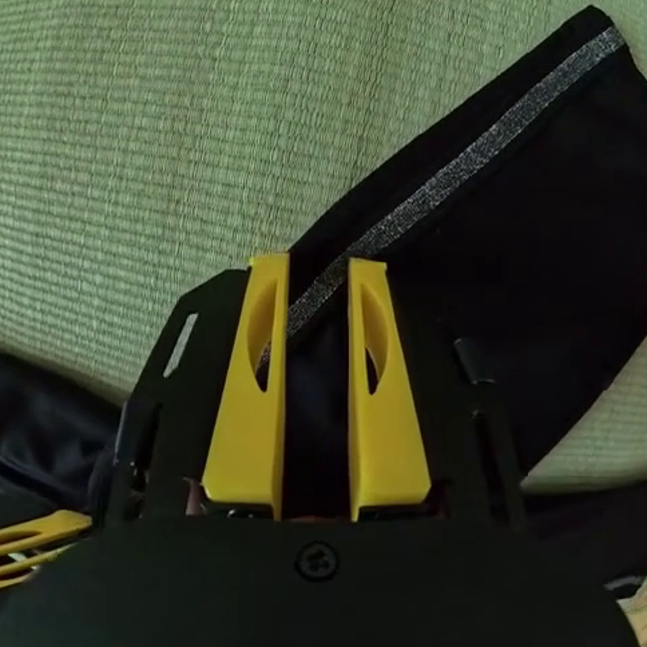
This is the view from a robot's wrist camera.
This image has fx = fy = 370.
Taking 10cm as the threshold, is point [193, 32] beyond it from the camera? yes
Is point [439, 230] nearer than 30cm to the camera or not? yes
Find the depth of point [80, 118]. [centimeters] roughly 15.7cm
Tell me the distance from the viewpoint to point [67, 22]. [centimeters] roughly 13.8cm
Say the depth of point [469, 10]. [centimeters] roughly 13.9cm
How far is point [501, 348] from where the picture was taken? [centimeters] roughly 18.8cm
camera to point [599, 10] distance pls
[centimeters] roughly 13.1cm
